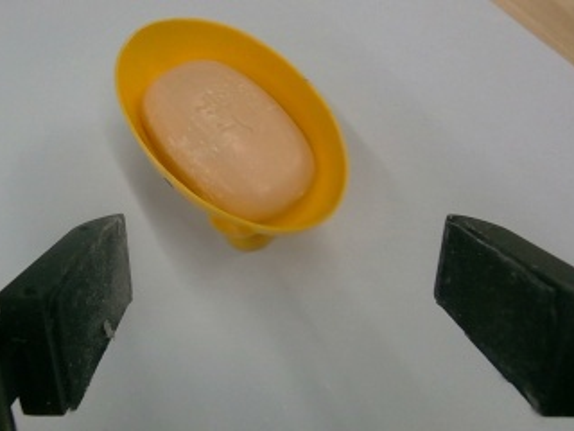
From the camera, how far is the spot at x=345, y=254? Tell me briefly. Roughly 19.9 cm.
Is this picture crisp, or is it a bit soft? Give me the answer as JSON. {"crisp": false, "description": "a bit soft and slightly blurry"}
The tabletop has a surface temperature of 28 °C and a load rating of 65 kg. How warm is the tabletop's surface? It's 28 °C.
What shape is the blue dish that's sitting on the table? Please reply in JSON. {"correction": "the dish is yellow, not blue", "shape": "oval"}
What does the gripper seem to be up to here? It seems to be getting ready to pick up the yellow dish or the bar of soap in it.
